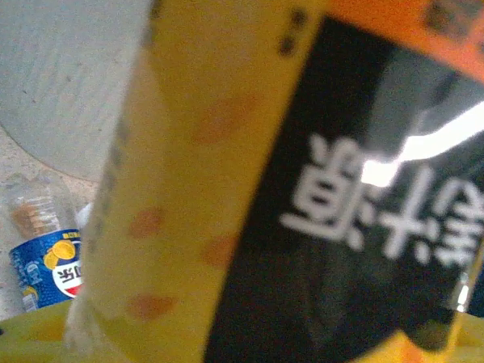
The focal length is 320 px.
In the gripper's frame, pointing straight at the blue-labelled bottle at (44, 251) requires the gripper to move down.
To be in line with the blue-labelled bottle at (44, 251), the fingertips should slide 166 millimeters to the left.
